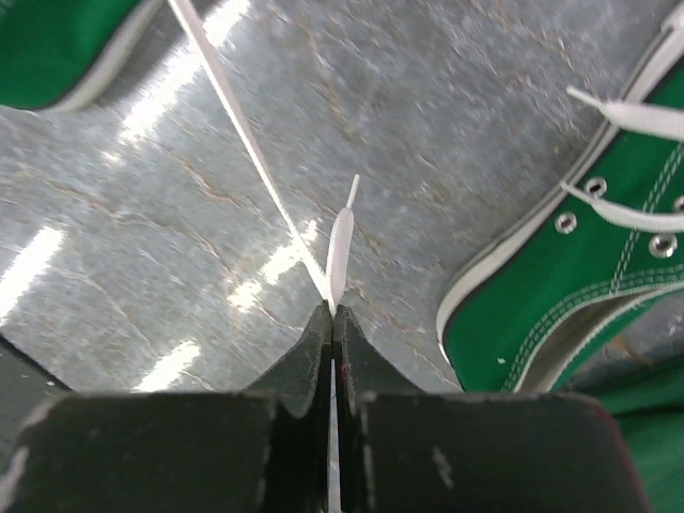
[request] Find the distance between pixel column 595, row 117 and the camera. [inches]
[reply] 7.7
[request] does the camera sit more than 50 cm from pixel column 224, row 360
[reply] no
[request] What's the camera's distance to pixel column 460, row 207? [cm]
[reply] 21.4
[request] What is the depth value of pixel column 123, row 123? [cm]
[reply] 20.7
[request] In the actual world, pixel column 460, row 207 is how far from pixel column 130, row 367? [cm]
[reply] 21.9
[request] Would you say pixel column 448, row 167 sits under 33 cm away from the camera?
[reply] yes
